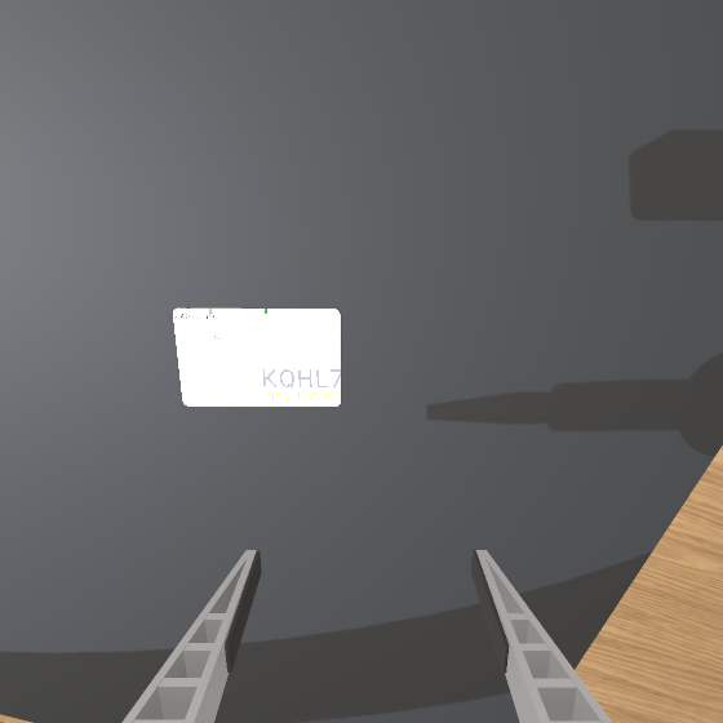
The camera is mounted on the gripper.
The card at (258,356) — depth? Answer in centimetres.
It's roughly 24.3 centimetres from the lens.
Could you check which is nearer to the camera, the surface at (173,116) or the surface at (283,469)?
It looks like the surface at (173,116) is nearer.
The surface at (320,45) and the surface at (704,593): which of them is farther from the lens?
The surface at (704,593), it's more distant.
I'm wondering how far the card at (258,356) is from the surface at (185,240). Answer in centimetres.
approx 6.8 centimetres
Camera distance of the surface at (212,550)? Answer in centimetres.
Estimated at 27.8 centimetres.
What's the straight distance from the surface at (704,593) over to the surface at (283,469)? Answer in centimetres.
Roughly 144.3 centimetres.
